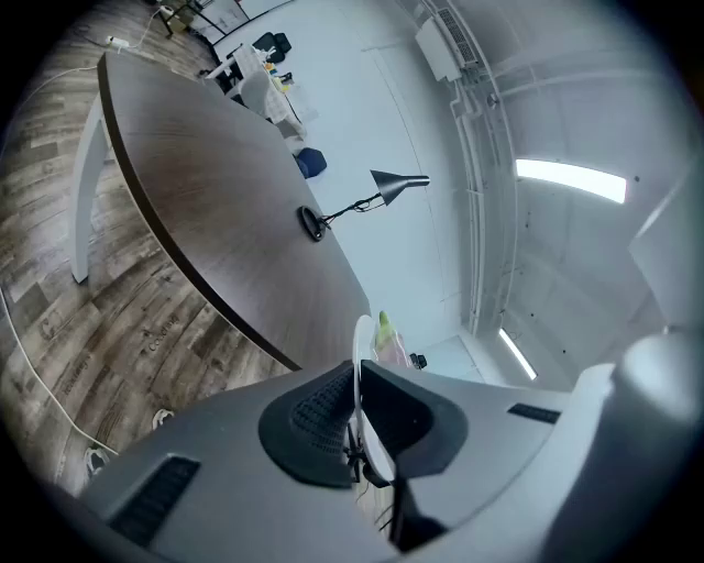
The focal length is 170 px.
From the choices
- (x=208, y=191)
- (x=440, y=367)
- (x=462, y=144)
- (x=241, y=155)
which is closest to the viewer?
(x=208, y=191)

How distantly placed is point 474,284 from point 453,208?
67.87 inches

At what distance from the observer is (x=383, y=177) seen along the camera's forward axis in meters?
0.53

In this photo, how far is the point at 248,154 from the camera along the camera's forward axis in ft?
1.05

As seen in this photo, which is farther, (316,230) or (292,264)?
(316,230)

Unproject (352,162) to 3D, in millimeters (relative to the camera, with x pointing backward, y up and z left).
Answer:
(-2192, 1786, 31)

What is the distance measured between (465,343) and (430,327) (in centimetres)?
124.2

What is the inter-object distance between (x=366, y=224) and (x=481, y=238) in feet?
6.68

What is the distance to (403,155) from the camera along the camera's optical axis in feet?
7.16

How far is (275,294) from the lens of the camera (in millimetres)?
287

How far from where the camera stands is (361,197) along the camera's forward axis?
8.160 ft

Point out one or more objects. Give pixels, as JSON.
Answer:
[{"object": "plate", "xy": [362, 350]}]

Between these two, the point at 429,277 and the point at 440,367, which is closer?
the point at 429,277

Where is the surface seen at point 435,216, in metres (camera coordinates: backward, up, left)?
(-2.736, 1.176, -1.455)

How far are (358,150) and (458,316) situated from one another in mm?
4616

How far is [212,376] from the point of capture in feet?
2.08

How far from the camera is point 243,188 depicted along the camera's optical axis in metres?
0.28

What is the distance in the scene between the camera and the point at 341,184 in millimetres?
2349
